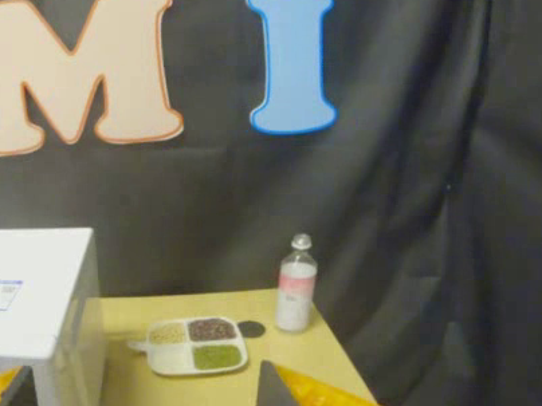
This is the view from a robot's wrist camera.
Ranking the spot at column 408, row 355 and the spot at column 486, row 269 by depth, the farther comes out as the spot at column 408, row 355.
Ranking the small bottle near column 298, row 280 and the spot at column 195, row 292 by depth, the farther comes out as the spot at column 195, row 292.
Ranking the spot at column 450, row 86 and the spot at column 287, row 275 by depth, the farther comes out as the spot at column 450, row 86.
Measured in 3D, the distance from the spot at column 287, row 275 to the small bottle near column 298, row 280 is 2.0 cm.
Looking through the camera, the spot at column 348, row 82 is about 72.3 cm away.
The spot at column 307, row 109 sits 71.8 cm from the camera.
